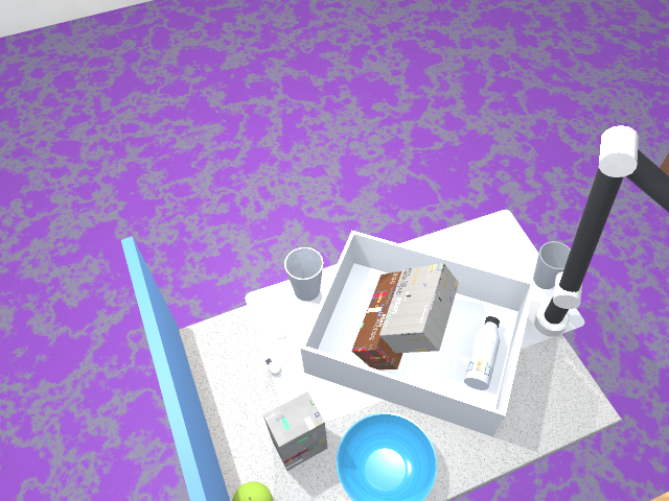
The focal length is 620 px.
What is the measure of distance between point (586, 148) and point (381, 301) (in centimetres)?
179.2

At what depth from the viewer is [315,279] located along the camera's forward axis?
1315 mm

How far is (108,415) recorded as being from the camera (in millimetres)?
2063

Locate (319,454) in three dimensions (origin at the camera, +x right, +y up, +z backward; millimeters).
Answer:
(-29, -397, -1205)

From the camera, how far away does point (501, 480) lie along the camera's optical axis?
1912mm

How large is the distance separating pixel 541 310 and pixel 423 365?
284 millimetres

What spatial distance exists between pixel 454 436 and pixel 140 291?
0.659 meters

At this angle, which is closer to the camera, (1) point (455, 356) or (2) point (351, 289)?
(1) point (455, 356)

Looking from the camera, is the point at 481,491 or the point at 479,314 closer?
the point at 479,314

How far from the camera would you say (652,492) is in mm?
1881

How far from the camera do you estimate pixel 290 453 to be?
1.116 meters

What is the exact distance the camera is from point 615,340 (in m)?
2.168

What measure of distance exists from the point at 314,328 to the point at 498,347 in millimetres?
385

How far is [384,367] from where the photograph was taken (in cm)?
126.8

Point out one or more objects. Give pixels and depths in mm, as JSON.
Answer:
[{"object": "box", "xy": [419, 309], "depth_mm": 1193}, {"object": "bottle", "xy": [483, 356], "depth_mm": 1254}, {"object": "cup", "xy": [304, 268], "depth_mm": 1396}, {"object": "bowl", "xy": [386, 459], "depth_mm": 1192}]

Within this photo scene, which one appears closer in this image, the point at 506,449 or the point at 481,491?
the point at 506,449

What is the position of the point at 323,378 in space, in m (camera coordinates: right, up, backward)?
(-0.023, -0.266, -1.288)

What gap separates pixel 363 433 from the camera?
47.30 inches
